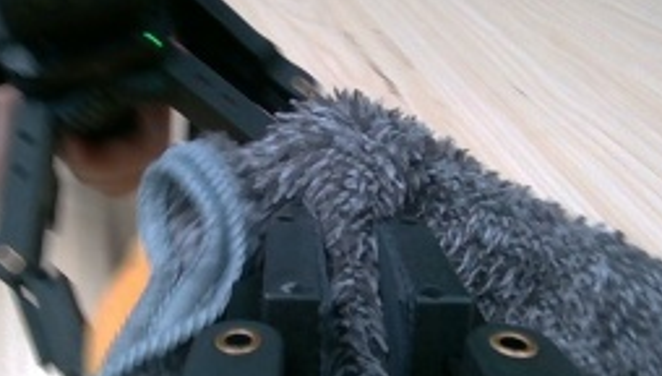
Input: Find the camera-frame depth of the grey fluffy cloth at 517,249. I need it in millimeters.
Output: about 101 mm
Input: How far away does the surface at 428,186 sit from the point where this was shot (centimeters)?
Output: about 10.8 cm
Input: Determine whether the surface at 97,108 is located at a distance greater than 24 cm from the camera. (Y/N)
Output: N
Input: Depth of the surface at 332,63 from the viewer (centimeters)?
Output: about 42.0 cm
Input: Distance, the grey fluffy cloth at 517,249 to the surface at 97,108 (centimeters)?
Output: about 12.8 cm
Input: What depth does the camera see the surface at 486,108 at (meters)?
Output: about 0.385 m
